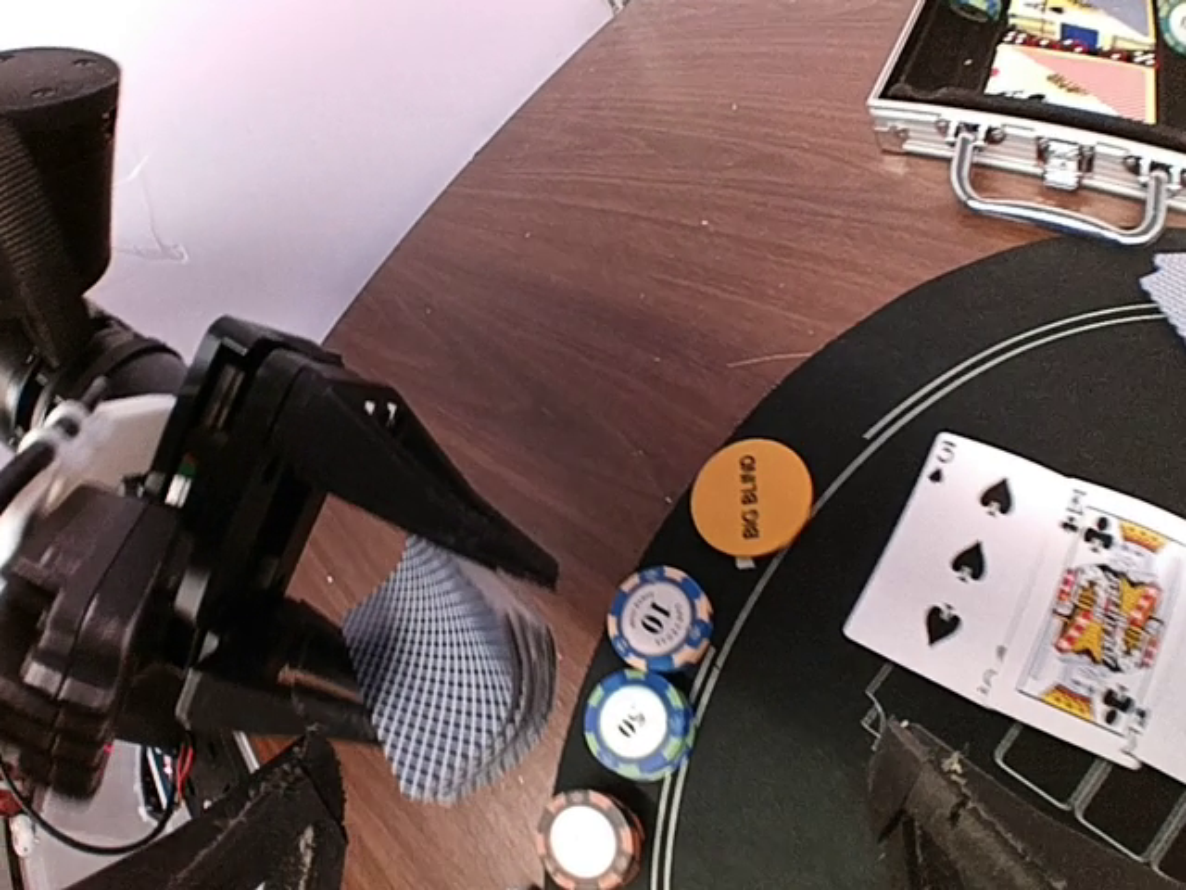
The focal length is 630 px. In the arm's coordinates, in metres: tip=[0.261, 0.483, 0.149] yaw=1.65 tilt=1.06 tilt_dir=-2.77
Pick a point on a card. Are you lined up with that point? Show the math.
Card: at (953, 575)
Spot straight below the gripper: (786, 780)
Error right in the image ≈ 0.068 m
Error up in the image ≈ 0.059 m
Image right, in the arm's axes = (cos(yaw), sin(yaw)) = (cos(1.65), sin(1.65)) = (-0.079, 0.997)
Image up, in the arm's axes = (-sin(yaw), cos(yaw)) = (-0.997, -0.079)
Move = error right · image right + error up · image up = 0.068 · (-0.079, 0.997) + 0.059 · (-0.997, -0.079) = (-0.064, 0.063) m
Target = tip + move = (0.261, 0.483) + (-0.064, 0.063) = (0.197, 0.546) m
Length of the move = √((-0.064)² + 0.063²) = 0.090 m
Lined up (within 0.02 m)? 0.090 ≥ 0.02, so no
